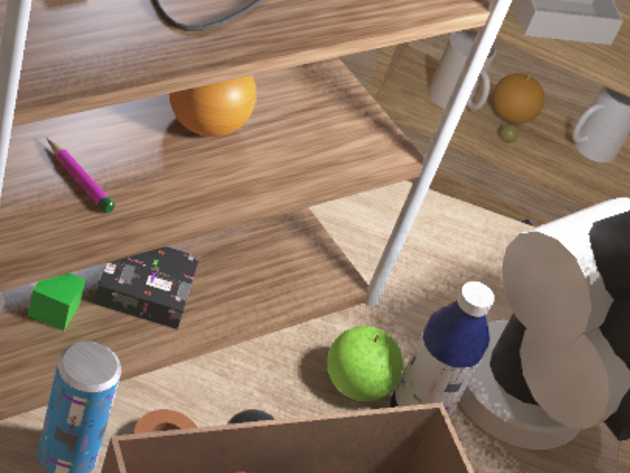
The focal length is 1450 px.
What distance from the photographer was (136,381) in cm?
136.2

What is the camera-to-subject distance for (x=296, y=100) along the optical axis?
1395 mm

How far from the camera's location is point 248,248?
1.50 m

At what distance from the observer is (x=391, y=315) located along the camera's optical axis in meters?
1.51

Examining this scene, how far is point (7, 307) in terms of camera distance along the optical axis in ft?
4.48

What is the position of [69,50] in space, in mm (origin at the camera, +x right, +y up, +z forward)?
(-183, 139, 1072)

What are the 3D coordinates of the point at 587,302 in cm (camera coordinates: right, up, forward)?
(23.6, -5.7, 128.3)

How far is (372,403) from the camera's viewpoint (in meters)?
1.42

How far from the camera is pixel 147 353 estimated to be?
137.1cm

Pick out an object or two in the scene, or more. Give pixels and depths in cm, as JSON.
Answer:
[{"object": "box", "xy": [150, 285], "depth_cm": 139.2}, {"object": "cube", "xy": [56, 299], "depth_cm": 133.8}, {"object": "bottle", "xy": [447, 352], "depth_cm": 133.2}]

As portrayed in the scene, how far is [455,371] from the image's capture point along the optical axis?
4.416 ft

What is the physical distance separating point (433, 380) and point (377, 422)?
11.2 centimetres

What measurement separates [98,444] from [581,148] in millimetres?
1222
